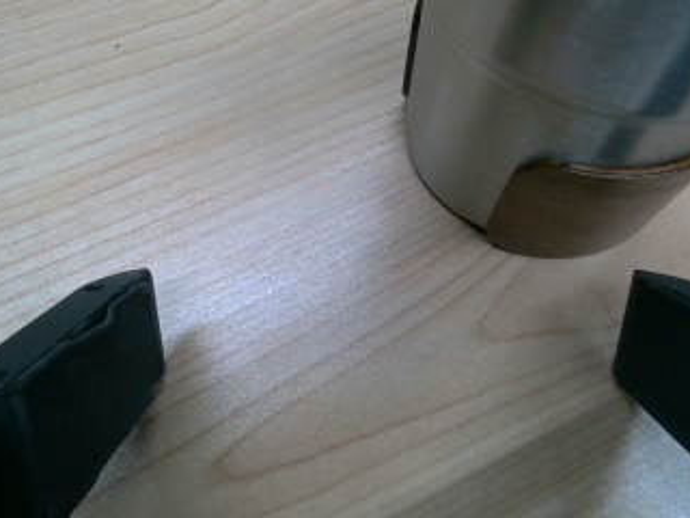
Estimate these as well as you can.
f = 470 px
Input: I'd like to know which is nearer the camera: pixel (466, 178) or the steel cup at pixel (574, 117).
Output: The steel cup at pixel (574, 117).
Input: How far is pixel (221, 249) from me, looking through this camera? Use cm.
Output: 10.9 cm.
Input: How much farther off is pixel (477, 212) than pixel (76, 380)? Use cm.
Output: 4.6 cm.
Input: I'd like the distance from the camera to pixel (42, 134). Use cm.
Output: 12.3 cm.
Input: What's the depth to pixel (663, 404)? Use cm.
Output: 7.8 cm.
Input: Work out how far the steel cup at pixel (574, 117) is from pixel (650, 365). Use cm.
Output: 4.4 cm.
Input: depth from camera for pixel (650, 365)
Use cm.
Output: 8.0 cm.
